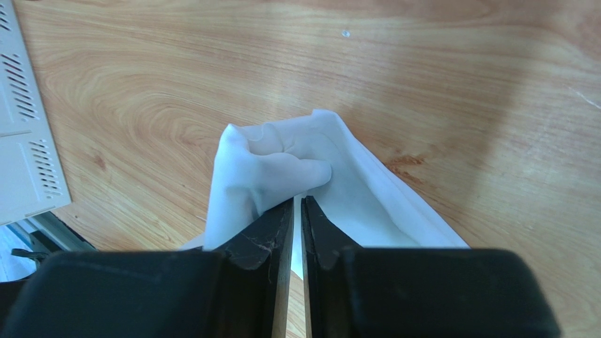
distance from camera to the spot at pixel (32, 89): 0.290 meters.
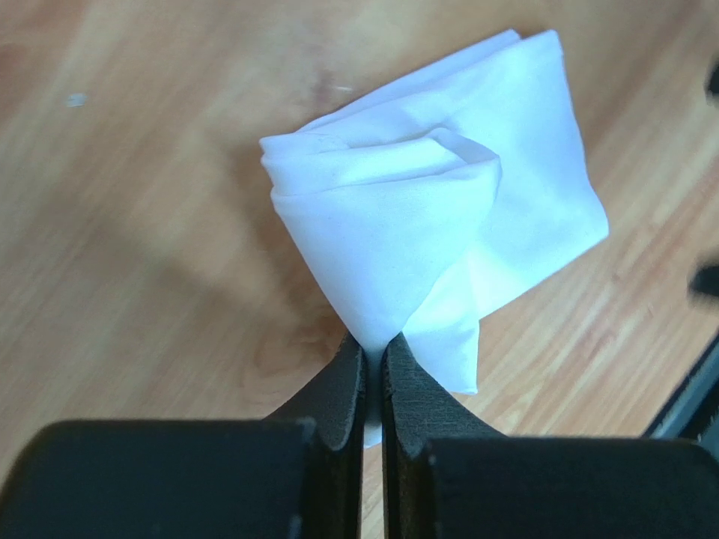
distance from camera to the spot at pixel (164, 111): 0.124 meters.
